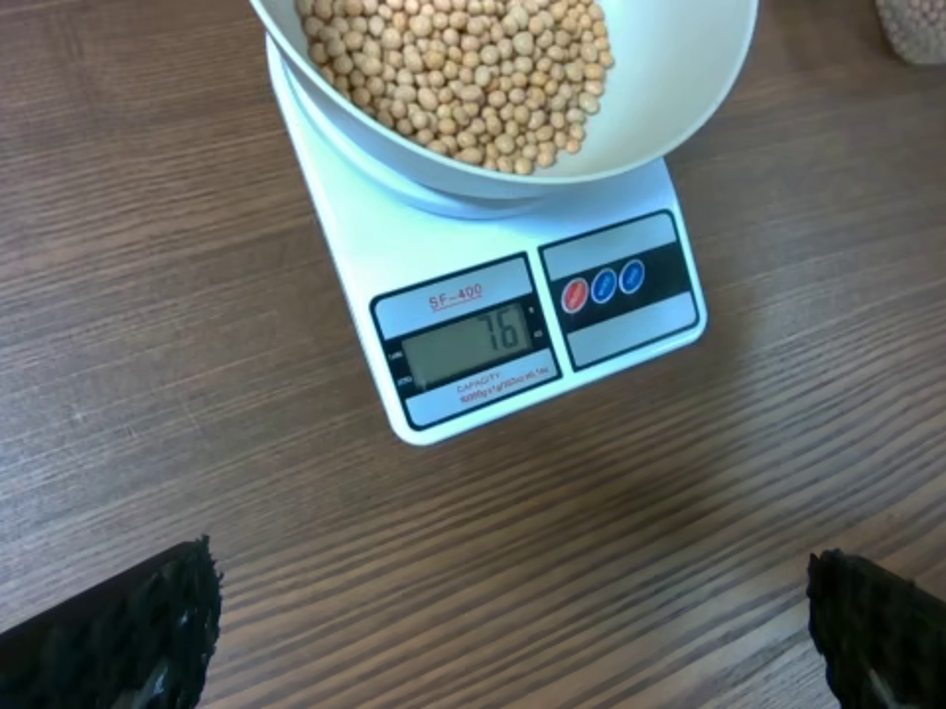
In the wrist camera frame, the gripper points at the white bowl at (678, 38) by going up.
With the gripper as reference, the display at (456, 347) sits to the left.
The approach depth from the fingertips to the white bowl at (678, 38) is about 192 millimeters.
